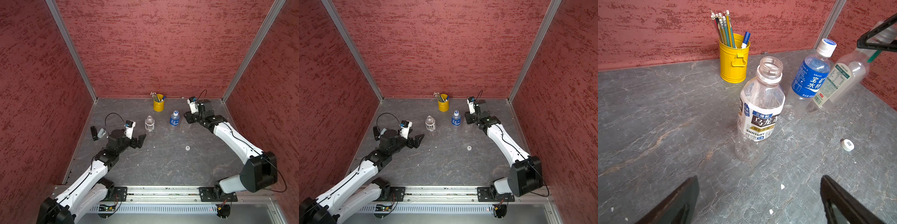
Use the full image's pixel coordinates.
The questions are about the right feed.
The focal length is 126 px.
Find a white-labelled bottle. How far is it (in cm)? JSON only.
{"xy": [761, 108], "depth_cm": 15.8}
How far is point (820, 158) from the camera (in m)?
0.324
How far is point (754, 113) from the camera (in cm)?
16.5
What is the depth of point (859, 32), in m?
0.619
